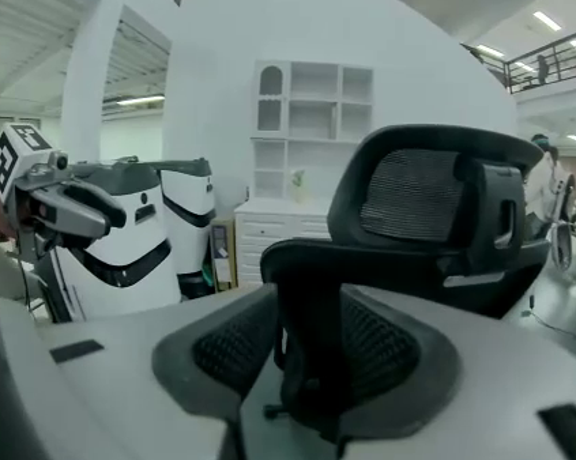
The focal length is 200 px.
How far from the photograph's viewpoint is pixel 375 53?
4.257 feet

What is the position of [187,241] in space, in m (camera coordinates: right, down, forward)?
(-0.741, 0.103, 1.475)

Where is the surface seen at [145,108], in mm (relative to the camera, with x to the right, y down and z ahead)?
(-3286, -2525, 3592)

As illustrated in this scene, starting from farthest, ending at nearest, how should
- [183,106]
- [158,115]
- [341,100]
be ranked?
[158,115] > [183,106] > [341,100]

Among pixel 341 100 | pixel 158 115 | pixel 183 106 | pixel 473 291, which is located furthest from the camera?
pixel 158 115

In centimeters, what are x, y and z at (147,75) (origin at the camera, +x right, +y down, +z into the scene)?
(-268.1, -264.7, 271.0)

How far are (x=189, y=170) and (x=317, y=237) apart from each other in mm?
1056

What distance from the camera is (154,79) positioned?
107.60 inches

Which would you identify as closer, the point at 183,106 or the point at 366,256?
the point at 366,256

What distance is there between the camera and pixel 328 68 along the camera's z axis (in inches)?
52.27

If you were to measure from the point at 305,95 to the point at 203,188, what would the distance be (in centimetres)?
116.9

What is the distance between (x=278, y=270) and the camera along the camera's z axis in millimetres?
284

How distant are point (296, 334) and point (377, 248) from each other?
0.753ft

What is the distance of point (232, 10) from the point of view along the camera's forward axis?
4.224 ft

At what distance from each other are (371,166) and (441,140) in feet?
0.311

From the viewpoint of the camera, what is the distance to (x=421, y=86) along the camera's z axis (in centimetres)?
136.3

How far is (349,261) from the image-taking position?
24.2cm

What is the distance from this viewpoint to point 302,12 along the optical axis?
1220 millimetres

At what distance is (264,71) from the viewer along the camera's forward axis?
4.410 feet

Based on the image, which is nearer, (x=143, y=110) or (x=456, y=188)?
(x=456, y=188)

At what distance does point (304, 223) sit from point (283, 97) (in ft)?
3.305

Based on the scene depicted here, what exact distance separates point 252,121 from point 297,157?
0.478 metres
